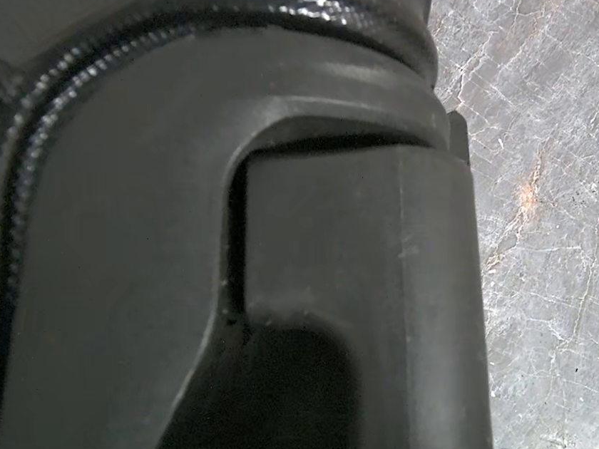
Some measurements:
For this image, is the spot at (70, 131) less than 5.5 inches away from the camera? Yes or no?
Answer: yes
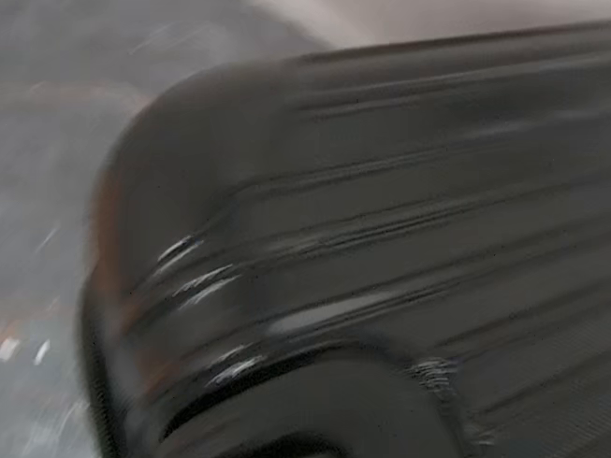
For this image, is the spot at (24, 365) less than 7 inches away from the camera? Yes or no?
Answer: no
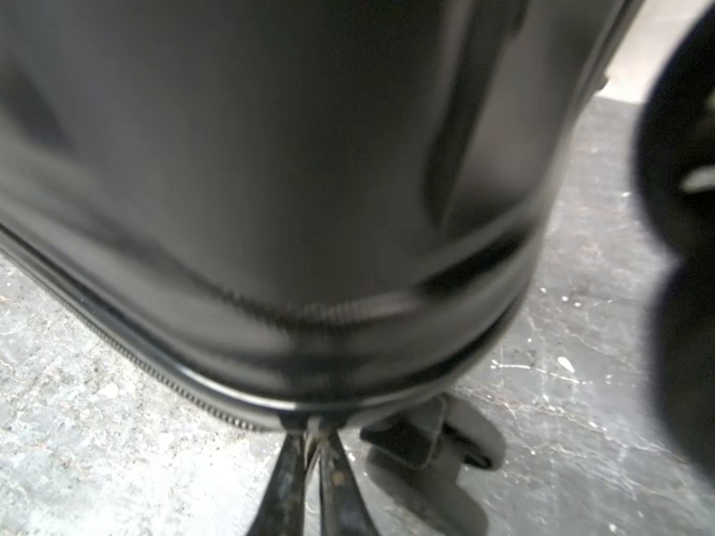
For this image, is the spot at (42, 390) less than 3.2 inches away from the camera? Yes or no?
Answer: no
